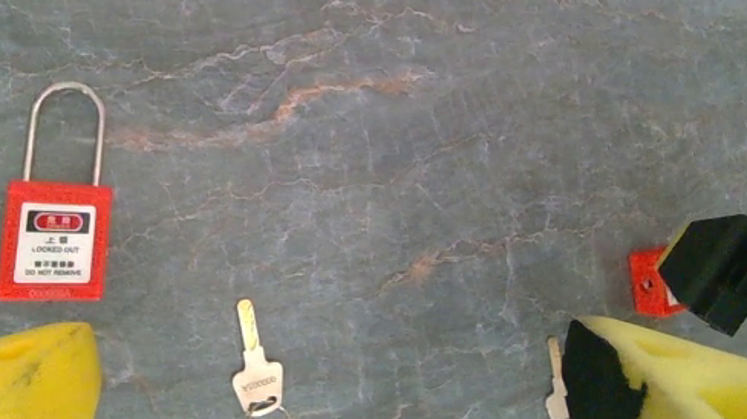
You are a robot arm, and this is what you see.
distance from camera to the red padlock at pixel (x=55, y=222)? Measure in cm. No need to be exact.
Around 23 cm.
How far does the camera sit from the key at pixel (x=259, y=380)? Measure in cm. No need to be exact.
Looks like 28 cm.
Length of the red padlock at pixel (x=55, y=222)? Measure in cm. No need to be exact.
close to 9 cm
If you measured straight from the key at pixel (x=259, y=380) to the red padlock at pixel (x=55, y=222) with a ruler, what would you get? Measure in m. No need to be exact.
My estimate is 0.12 m.
